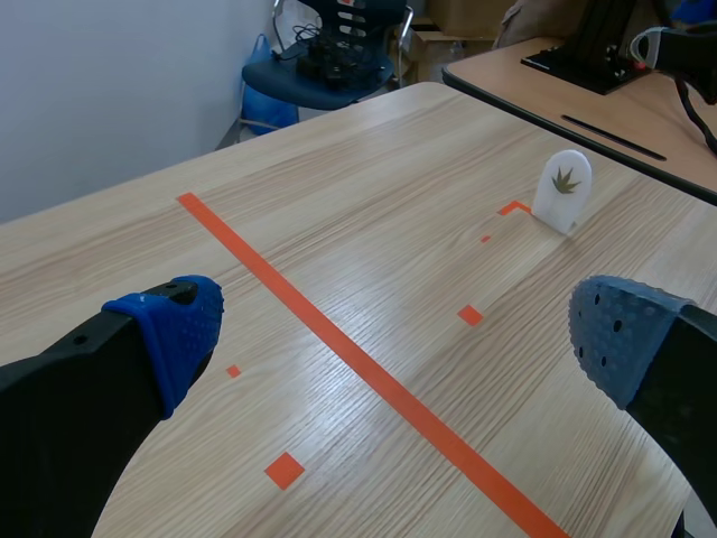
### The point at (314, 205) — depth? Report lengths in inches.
20.4 in.

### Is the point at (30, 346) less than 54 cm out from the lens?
Yes.

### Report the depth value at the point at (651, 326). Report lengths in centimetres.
8.5 cm.

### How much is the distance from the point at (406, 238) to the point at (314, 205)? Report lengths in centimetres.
11.6 cm.

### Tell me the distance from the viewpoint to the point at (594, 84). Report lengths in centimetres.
86.8 cm.

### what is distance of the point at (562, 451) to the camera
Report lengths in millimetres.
332 mm.

